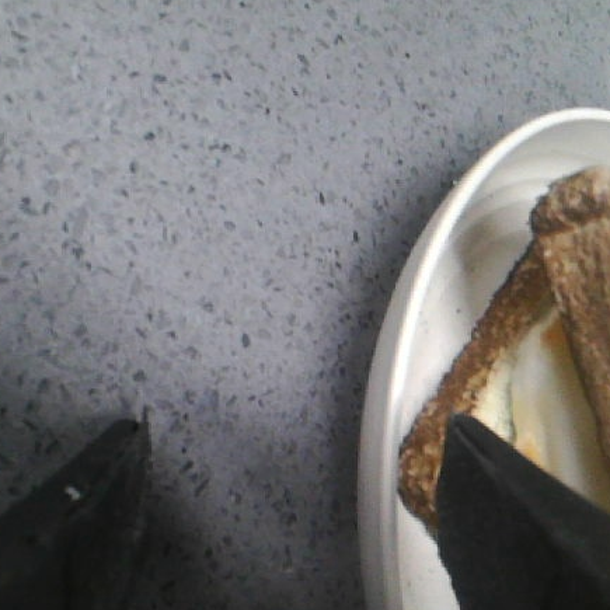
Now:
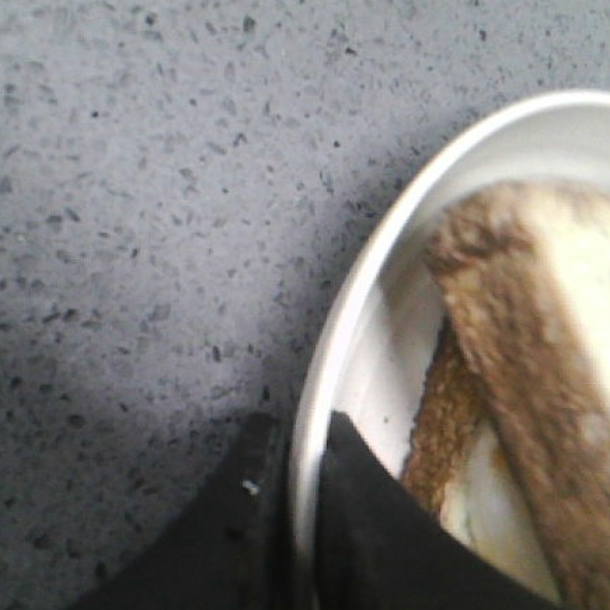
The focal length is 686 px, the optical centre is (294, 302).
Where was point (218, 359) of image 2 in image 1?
[324, 202]
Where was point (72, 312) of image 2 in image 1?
[229, 145]
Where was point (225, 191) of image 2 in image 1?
[330, 77]
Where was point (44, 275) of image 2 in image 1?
[211, 115]
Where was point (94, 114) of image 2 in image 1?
[244, 5]
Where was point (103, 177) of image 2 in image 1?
[249, 52]
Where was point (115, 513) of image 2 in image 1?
[256, 298]
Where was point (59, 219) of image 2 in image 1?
[221, 77]
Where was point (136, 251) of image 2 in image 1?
[271, 110]
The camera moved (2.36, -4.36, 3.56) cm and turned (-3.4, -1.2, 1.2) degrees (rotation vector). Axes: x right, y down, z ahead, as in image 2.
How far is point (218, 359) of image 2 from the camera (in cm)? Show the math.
Match in image 1: (324, 202)
Lens distortion: small
With the camera's turn undone = (324, 202) rotated by (3.4, 1.2, -1.2) degrees = (336, 159)
Parallax in y = 159 - 359 = -200 px
Pixels from centre = 159 - 302 = -143 px
Depth = (focal length * move down - pixels from centre * move ahead) / parallax = (686 * (-4.36) - (-143) * 3.56) / (-200) = (-2990.96 - (-509.08)) / (-200) = -2481.88 / (-200) = 12.4 cm
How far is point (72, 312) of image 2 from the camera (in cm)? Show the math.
Match in image 1: (229, 145)
Lens distortion: small
With the camera's turn undone = (229, 145) rotated by (3.4, 1.2, -1.2) degrees = (239, 103)
Parallax in y = 103 - 312 = -209 px
Pixels from centre = 103 - 302 = -199 px
Depth = (focal length * move down - pixels from centre * move ahead) / parallax = (686 * (-4.36) - (-199) * 3.56) / (-209) = (-2990.96 - (-708.44)) / (-209) = -2282.52 / (-209) = 10.9 cm
